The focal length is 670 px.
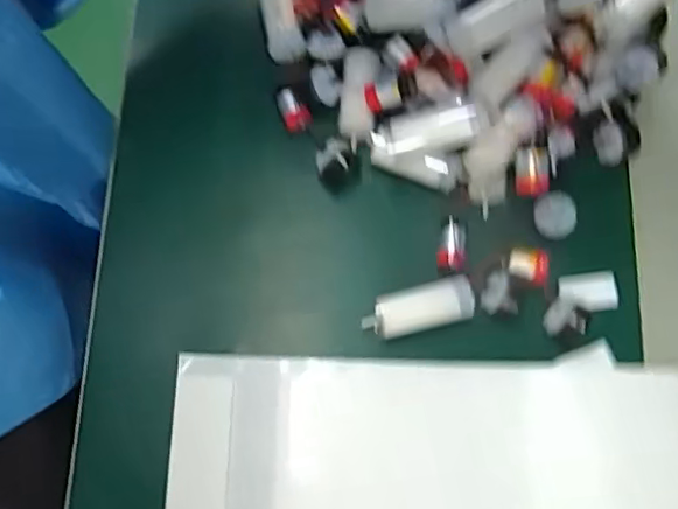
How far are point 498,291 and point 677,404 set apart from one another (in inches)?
4.94

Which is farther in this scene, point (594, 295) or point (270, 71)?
point (270, 71)

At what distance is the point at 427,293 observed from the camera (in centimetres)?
34.4

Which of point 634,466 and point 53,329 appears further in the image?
point 634,466

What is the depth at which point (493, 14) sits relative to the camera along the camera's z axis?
13.88 inches

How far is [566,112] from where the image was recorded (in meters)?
0.36

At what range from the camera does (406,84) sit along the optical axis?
0.36 metres

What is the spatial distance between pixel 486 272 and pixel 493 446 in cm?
10.7

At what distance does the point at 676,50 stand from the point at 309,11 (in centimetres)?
20.7

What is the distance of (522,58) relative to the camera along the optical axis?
35.8cm

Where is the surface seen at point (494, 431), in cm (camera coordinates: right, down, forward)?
(9.1, 10.4, 38.6)

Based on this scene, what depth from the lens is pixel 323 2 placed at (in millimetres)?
395

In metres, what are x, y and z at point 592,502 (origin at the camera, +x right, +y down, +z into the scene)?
(0.138, 0.135, 0.359)

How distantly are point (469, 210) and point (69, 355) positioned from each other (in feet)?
0.75

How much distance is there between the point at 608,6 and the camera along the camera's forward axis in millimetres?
367

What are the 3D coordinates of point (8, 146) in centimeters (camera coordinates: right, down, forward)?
(-14.4, -4.7, 29.2)

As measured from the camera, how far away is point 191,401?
33.7 cm

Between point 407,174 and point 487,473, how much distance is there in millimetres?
175

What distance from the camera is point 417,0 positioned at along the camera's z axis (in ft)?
1.22

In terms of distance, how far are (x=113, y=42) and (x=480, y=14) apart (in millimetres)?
199
